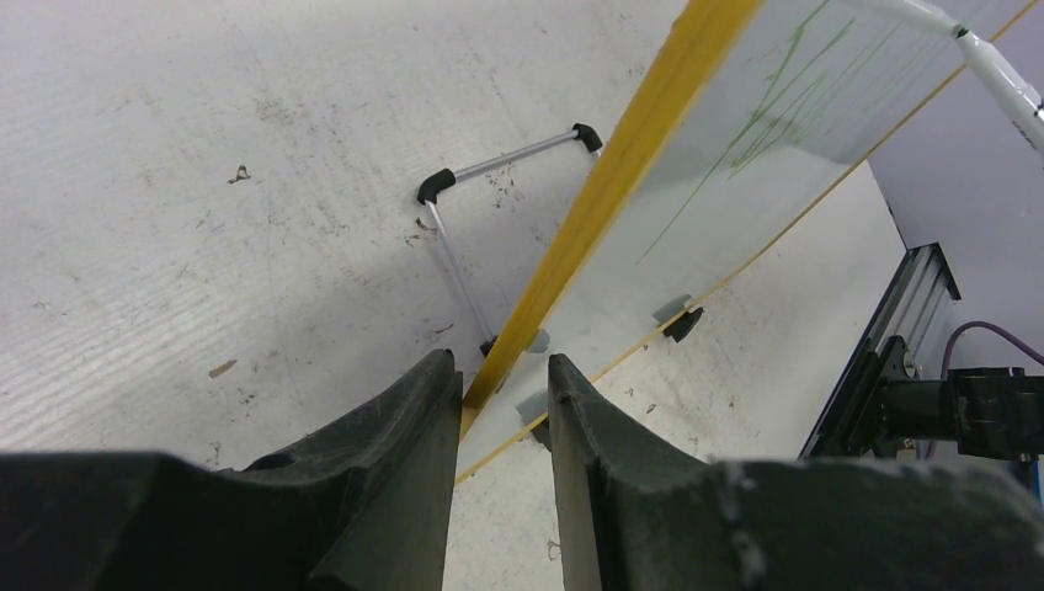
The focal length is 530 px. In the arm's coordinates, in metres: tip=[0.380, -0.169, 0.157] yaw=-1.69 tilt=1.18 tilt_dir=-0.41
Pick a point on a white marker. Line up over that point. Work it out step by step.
White marker: at (1016, 95)
Where the gripper would land: (347, 383)
Error right in the image ≈ 0.165 m
Error up in the image ≈ 0.099 m
Image right, in the arm's axes = (cos(yaw), sin(yaw)) = (cos(-1.69), sin(-1.69)) = (-0.119, -0.993)
Image up, in the arm's axes = (-sin(yaw), cos(yaw)) = (0.993, -0.119)
Move = error right × image right + error up × image up = 0.165 × (-0.119, -0.993) + 0.099 × (0.993, -0.119) = (0.079, -0.176) m
Goal = tip + move = (0.380, -0.169) + (0.079, -0.176) = (0.459, -0.345) m
Length of the move = √(0.079² + (-0.176)²) = 0.193 m
Lined up already (within 0.02 m)? 0.193 ≥ 0.02, so no
